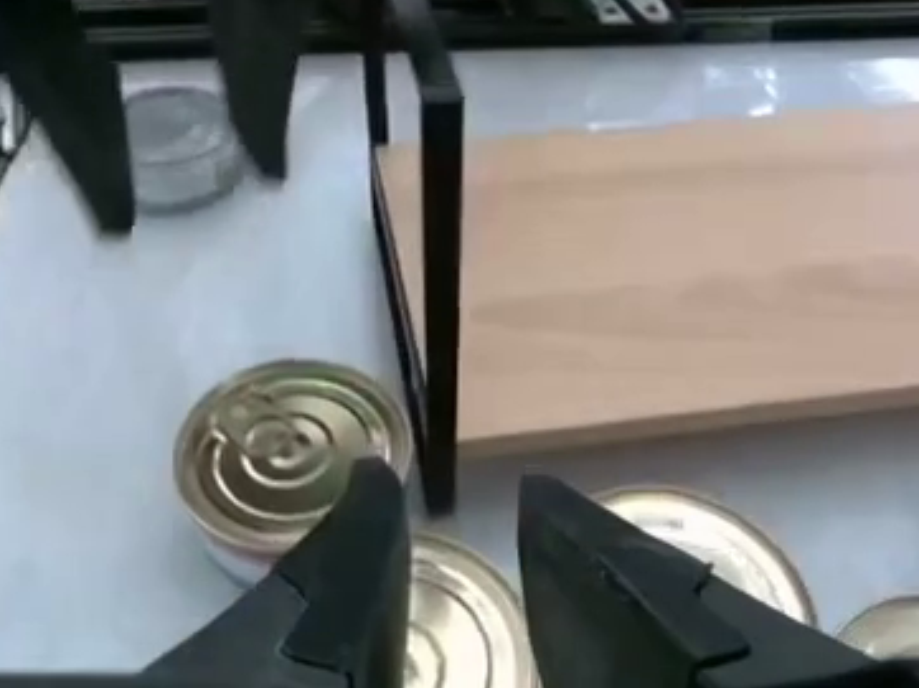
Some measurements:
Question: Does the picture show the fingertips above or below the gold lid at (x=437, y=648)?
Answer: above

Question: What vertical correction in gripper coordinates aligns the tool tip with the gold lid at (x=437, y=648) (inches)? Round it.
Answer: 4 in down

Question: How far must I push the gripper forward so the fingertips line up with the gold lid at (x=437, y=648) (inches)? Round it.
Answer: approx. 4 in

